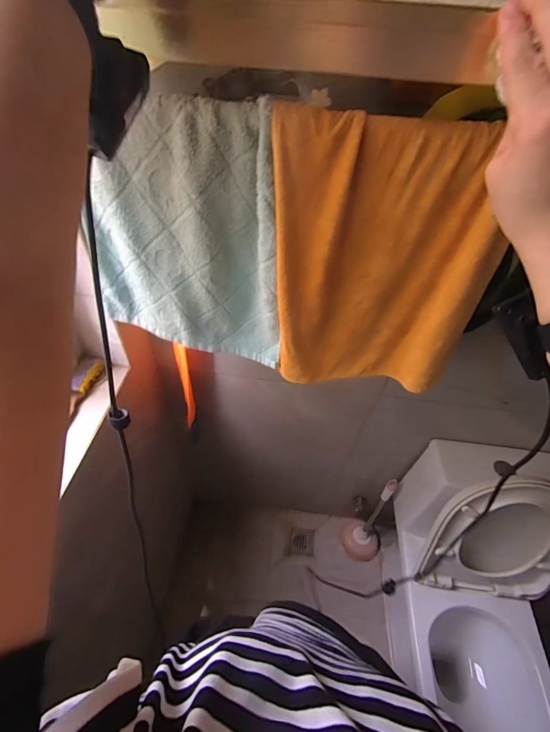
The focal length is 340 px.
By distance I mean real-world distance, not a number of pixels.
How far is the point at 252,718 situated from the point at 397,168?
1.554 ft

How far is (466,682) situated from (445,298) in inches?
50.23

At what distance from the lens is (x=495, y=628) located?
1.041 m

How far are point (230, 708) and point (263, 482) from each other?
53.80 inches

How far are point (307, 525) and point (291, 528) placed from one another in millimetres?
70

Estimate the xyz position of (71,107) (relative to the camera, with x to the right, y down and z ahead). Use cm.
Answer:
(-10.1, -12.9, 17.1)

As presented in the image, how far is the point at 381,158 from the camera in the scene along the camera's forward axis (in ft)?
1.178

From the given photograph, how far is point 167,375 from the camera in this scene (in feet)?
3.177

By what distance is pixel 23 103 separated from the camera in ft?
0.484

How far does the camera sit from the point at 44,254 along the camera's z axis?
165 millimetres

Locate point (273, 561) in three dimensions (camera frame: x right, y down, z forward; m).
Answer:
(-0.006, 0.834, 1.465)

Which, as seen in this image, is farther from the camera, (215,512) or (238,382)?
(215,512)

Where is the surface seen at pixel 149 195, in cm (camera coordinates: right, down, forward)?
(-14.9, -20.3, 40.9)

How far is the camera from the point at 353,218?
40.5 cm

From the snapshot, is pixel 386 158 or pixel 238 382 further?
pixel 238 382

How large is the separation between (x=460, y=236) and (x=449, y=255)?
0.026 metres

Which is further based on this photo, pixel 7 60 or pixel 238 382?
pixel 238 382

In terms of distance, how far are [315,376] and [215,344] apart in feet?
0.596

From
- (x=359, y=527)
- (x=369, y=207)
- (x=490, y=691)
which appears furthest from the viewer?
(x=359, y=527)

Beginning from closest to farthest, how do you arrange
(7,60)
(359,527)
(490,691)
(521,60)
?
(7,60), (521,60), (490,691), (359,527)

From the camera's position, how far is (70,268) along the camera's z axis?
0.185 metres

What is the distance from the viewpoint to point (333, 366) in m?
0.582

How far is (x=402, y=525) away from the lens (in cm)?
114.6
